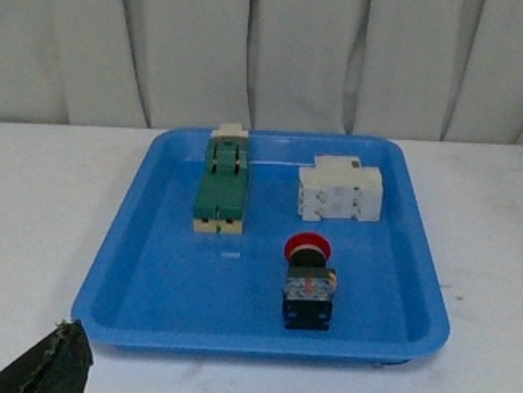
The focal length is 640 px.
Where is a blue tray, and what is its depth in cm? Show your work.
Position in the image: (170, 287)
Endpoints: (107, 236), (428, 252)
Span in pixels = √((428 - 107)² + (252 - 236)²) = 321 px
Physical span ≈ 26.4 cm
Depth = focal length × physical span / span in pixels = 640 × 26.4 / 321 = 52.6 cm
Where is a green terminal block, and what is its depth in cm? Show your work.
Position in the image: (220, 204)
Endpoints: (203, 176), (247, 182)
Span in pixels = √((247 - 203)² + (182 - 176)²) = 44 px
Physical span ≈ 4.3 cm
Depth = focal length × physical span / span in pixels = 640 × 4.3 / 44 = 62.5 cm
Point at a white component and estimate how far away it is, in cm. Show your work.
Position in the image: (339, 188)
Endpoints: (299, 188), (382, 188)
Span in pixels = 382 - 299 = 83 px
Physical span ≈ 7.7 cm
Depth = focal length × physical span / span in pixels = 640 × 7.7 / 83 = 59.4 cm
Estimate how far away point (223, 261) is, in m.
0.549
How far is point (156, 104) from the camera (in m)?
0.731
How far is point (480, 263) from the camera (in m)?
0.562
